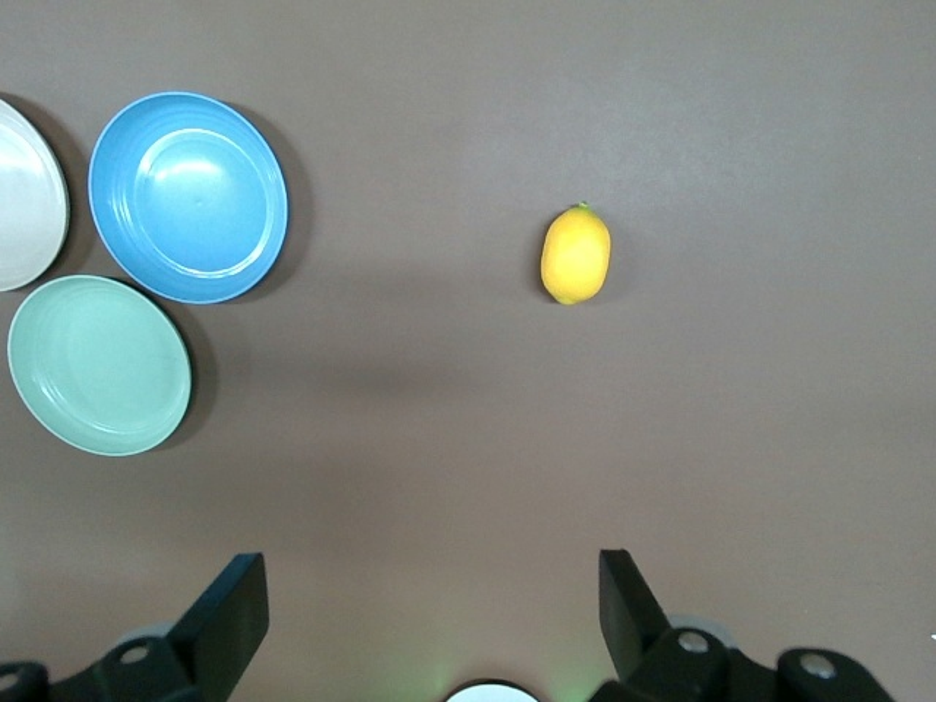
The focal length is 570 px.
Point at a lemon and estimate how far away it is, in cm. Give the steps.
Pixel: (576, 247)
Opposite edges: (571, 302), (581, 203)
Span in the image = sqrt((581 - 571)^2 + (302 - 203)^2) = 100 px
Real span: about 9.1 cm
Distance from the camera = focal length * real span / span in the image = 570 * 9.1 / 100 = 51.9 cm
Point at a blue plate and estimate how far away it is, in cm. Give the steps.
Pixel: (186, 186)
Opposite edges: (111, 121), (264, 274)
Span in the image = sqrt((264 - 111)^2 + (274 - 121)^2) = 216 px
Real span: about 20.2 cm
Distance from the camera = focal length * real span / span in the image = 570 * 20.2 / 216 = 53.3 cm
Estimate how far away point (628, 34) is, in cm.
50.6
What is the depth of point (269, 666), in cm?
70.8
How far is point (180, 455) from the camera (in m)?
0.646
